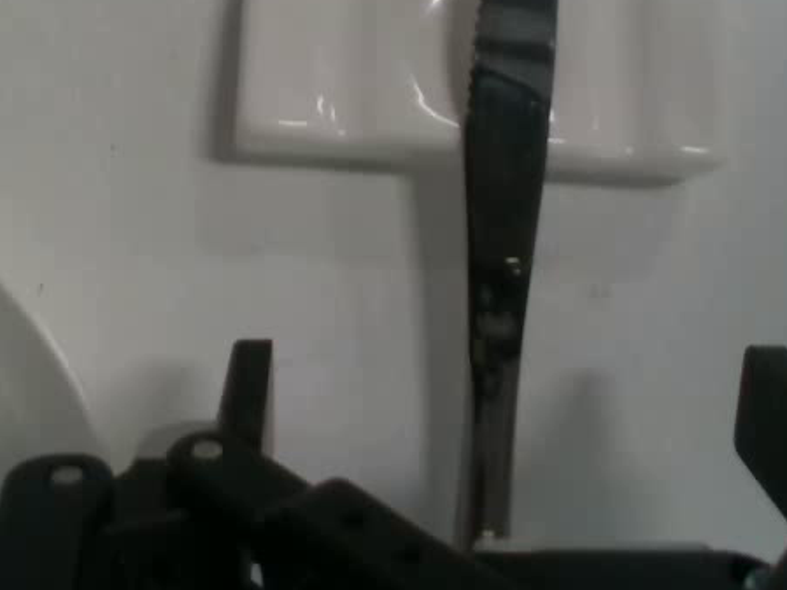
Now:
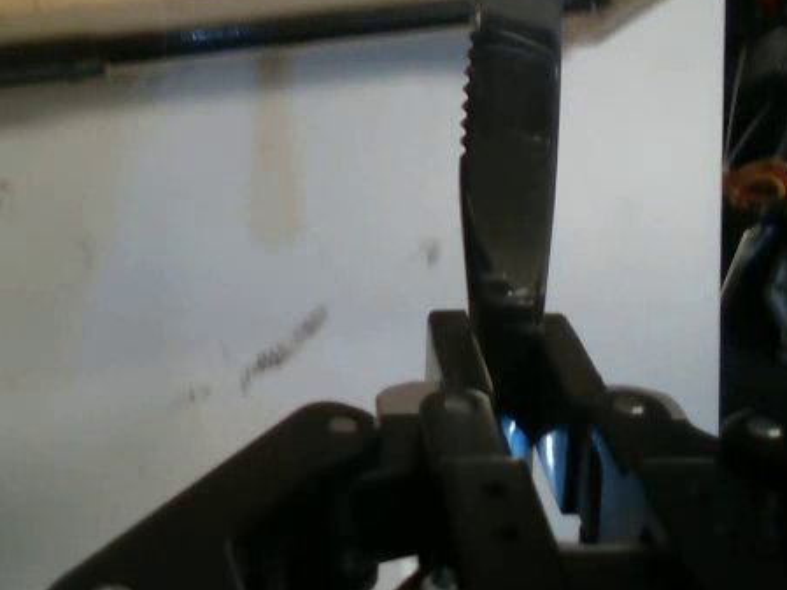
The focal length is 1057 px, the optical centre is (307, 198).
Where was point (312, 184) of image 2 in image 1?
out of view
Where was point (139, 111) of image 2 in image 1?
out of view
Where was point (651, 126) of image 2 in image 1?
out of view
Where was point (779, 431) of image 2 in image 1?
on the gripper
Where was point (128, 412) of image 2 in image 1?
out of view
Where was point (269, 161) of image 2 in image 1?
out of view
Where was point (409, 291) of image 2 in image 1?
out of view
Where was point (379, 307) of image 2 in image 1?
out of view
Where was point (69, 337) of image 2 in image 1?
out of view
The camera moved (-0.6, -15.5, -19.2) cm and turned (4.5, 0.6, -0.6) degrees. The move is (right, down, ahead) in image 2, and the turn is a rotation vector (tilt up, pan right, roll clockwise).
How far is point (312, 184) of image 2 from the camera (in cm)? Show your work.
In image 1: out of view, so can't triangulate
Depth by eye: about 44.7 cm
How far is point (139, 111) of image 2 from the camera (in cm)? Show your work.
In image 1: out of view, so can't triangulate
Depth by eye: about 44.2 cm
